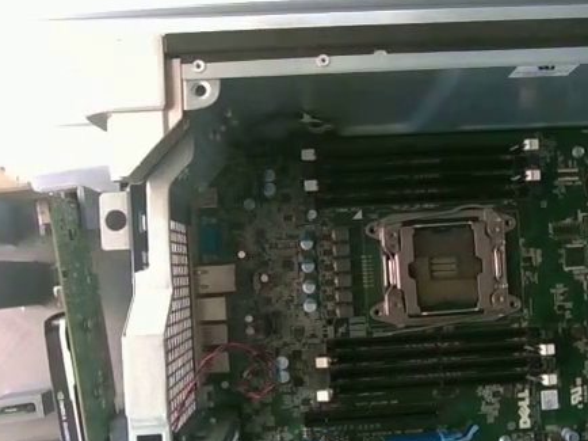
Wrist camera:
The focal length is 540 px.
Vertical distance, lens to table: 14.8 inches
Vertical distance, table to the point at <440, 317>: 0.7 inches
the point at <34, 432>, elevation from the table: 0.0 inches
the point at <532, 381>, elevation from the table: 0.6 inches
